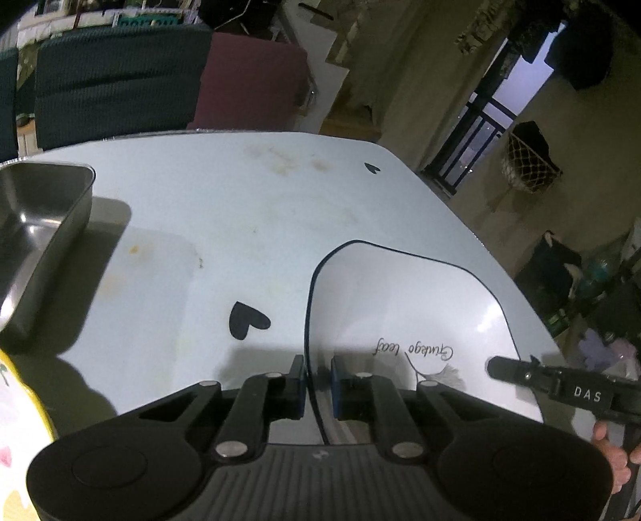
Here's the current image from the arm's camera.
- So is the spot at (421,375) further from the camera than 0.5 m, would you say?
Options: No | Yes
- No
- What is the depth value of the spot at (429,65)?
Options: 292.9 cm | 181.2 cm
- 181.2 cm
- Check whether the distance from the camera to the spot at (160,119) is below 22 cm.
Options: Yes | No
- No
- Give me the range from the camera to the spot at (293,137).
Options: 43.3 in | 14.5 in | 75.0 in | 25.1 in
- 14.5 in
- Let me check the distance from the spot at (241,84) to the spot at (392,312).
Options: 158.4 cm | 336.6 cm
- 158.4 cm
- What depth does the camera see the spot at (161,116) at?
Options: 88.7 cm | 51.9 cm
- 51.9 cm
